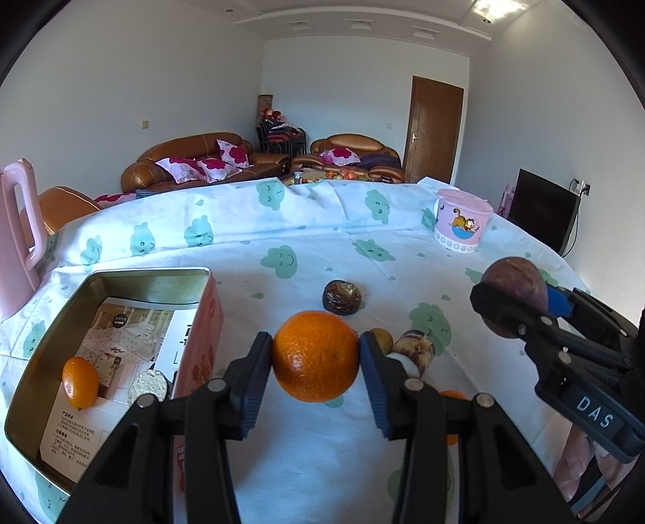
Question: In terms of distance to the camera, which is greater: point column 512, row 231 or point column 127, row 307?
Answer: point column 512, row 231

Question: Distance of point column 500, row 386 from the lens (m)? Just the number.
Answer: 0.15

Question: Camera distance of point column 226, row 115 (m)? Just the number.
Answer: 2.88

